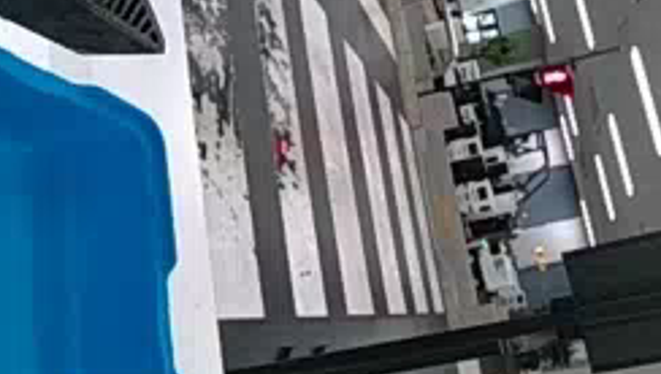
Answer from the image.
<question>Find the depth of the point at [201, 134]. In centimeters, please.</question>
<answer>233.5 cm.</answer>
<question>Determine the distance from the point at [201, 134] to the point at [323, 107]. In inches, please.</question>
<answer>67.5 in.</answer>
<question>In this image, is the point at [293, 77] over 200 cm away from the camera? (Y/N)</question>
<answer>Y.</answer>
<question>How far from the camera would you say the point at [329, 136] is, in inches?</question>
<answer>154.8 in.</answer>
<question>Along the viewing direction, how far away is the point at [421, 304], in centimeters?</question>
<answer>547.8 cm.</answer>
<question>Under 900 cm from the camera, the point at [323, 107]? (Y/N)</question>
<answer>Y.</answer>
